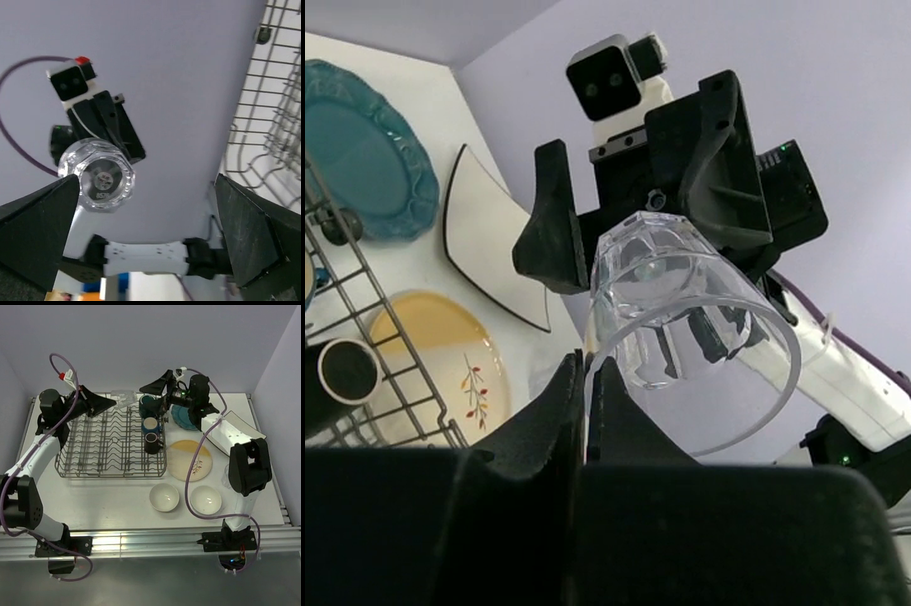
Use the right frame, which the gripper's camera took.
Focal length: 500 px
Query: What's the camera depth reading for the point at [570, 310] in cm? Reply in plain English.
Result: From where the picture was taken, the point at [570, 310] is about 90.2 cm away.
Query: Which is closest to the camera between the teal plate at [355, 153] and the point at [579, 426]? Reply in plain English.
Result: In the comparison between the teal plate at [355, 153] and the point at [579, 426], the closer to the camera is the point at [579, 426].
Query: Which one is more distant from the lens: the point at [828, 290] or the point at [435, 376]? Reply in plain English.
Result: Of the point at [828, 290] and the point at [435, 376], the more remote from the camera is the point at [828, 290].
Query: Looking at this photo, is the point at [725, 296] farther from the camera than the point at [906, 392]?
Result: No.
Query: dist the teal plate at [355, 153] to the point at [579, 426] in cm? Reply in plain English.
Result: The straight-line distance between the teal plate at [355, 153] and the point at [579, 426] is 55.2 cm.
